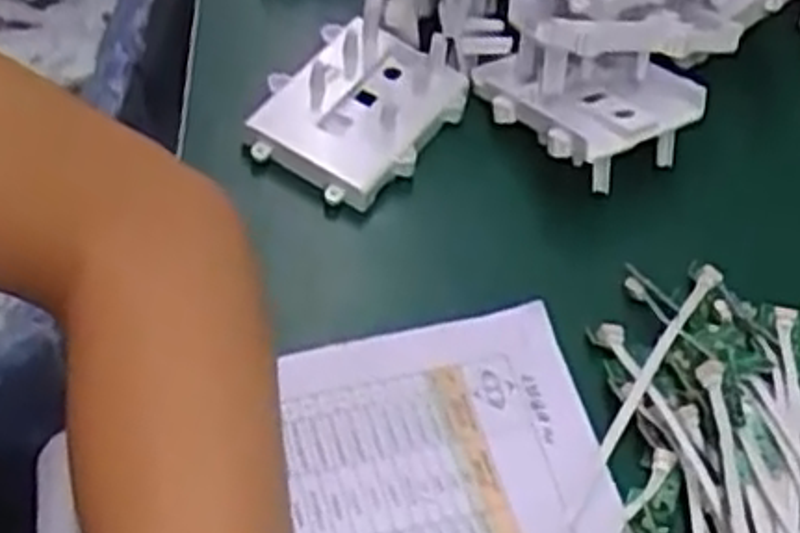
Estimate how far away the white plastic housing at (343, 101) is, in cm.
46.5
